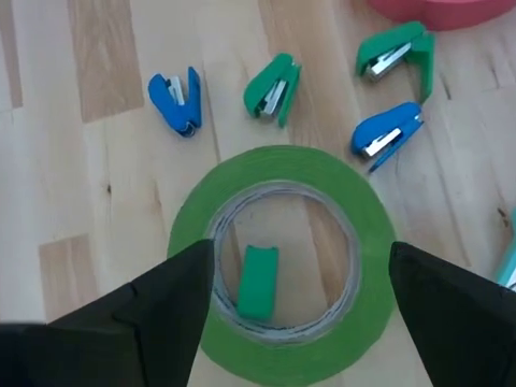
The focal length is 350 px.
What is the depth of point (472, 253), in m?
0.185
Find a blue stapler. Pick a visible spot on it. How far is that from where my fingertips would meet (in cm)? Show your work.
Where the fingertips would meet: pixel (304, 254), depth ~ 10.9 cm
Blue stapler: pixel (180, 111), depth ~ 20.5 cm
Ahead = object depth - fingertip depth = 20.5 - 10.9 = 9.6 cm
Right of the fingertips ~ -6.4 cm
Down from the fingertips ~ -6.8 cm
Distance = sqrt(ahead**2 + right**2 + down**2) = sqrt(9.6**2 + (-6.4)**2 + (-6.8)**2) = 13.4 cm
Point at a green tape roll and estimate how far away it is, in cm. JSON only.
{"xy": [295, 355], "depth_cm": 17.1}
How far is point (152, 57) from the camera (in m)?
0.230
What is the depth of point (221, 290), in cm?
19.1
